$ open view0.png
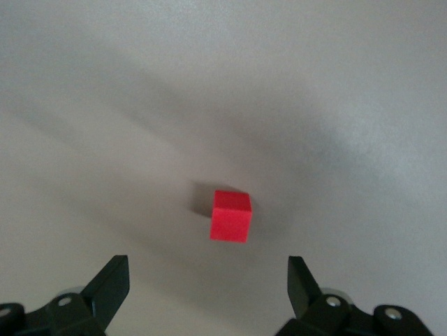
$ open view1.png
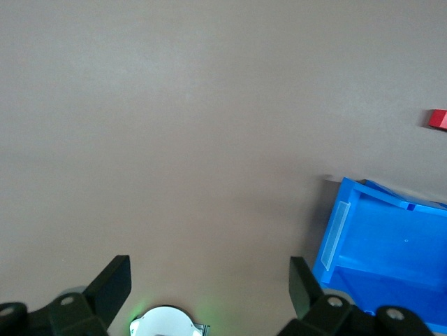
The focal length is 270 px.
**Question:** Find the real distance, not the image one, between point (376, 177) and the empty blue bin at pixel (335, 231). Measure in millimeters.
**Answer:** 155 millimeters.

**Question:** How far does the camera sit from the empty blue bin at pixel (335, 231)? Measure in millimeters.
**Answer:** 575 millimeters.

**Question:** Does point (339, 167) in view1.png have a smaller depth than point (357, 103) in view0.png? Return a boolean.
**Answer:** False

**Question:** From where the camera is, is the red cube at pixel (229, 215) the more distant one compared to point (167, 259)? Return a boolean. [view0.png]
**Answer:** False

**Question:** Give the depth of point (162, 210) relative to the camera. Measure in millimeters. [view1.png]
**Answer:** 631 millimeters.

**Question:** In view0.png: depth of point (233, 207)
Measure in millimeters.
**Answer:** 236 millimeters.

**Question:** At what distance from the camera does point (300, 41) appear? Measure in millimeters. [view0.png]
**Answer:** 208 millimeters.

